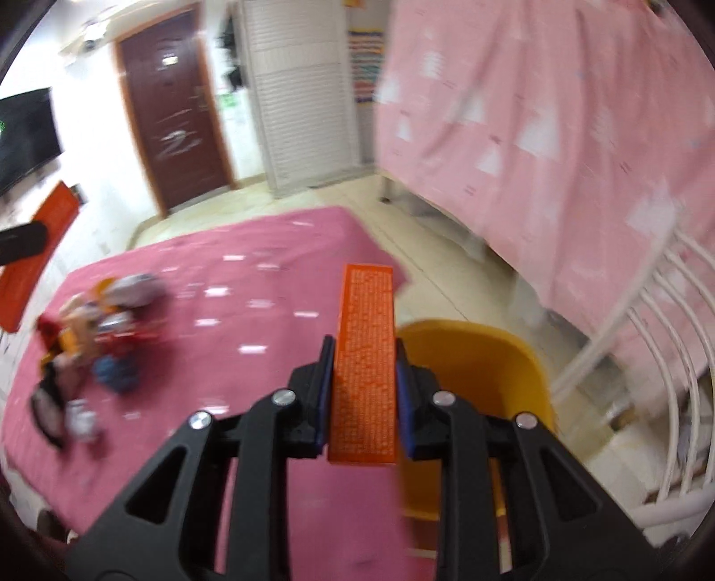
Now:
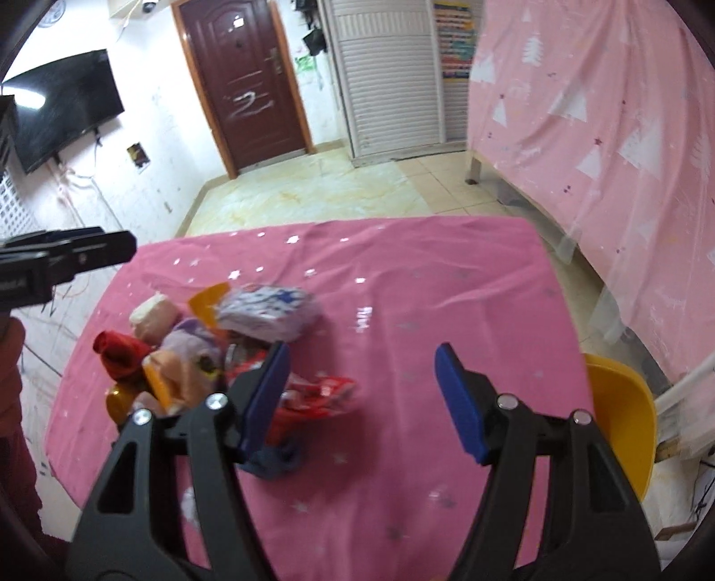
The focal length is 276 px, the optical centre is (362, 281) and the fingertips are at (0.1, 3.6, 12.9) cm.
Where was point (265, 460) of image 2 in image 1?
[108, 376]
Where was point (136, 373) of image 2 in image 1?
[57, 341]
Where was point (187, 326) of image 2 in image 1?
[86, 304]
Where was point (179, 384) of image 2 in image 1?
[78, 337]
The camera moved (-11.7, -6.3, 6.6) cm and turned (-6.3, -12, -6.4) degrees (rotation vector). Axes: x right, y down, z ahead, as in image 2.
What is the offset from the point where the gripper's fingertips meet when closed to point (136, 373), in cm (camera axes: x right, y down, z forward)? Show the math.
In image 1: (57, 341)
Lens distortion: too large to triangulate
Depth ≈ 15.3 cm
Right of the camera ≈ -17.9 cm
Down from the camera ≈ 7.2 cm
Offset = (right, down, depth) - fingertips = (-17.9, 7.2, 15.3) - (0.1, 3.6, 12.9) = (-18.0, 3.6, 2.4) cm
Between the fingers? no
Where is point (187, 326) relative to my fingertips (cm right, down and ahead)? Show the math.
In image 1: (86, 304)
Lens distortion: too large to triangulate
Depth ≈ 17.6 cm
Right of the camera ≈ -13.3 cm
Down from the camera ≈ 3.4 cm
Offset = (right, down, depth) - fingertips = (-13.3, 3.4, 17.6) - (0.1, 3.6, 12.9) = (-13.4, -0.2, 4.7) cm
Between the fingers? no
